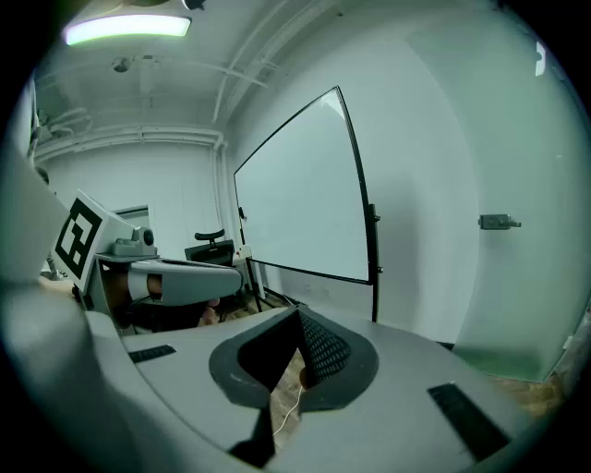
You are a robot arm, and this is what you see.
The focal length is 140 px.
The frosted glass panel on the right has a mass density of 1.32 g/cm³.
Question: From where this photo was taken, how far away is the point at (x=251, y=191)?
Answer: 1.091 meters

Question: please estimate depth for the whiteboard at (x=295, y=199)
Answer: 0.750 meters

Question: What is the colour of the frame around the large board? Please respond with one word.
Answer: Black

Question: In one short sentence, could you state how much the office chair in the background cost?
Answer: The price of the chair cannot be determined from the photo.

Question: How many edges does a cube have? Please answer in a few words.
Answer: Twelve edges

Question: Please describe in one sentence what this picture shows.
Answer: The picture shows a wide-angle view of a white-walled room with a whiteboard on a stand, a frosted glass panel, an office chair, a black-and-white square marker and part of a gripper in the foreground.

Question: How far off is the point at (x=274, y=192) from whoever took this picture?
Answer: 0.873 meters

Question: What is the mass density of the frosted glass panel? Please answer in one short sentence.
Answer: The mass density of the frosted glass panel is 1.32 g/cm³.

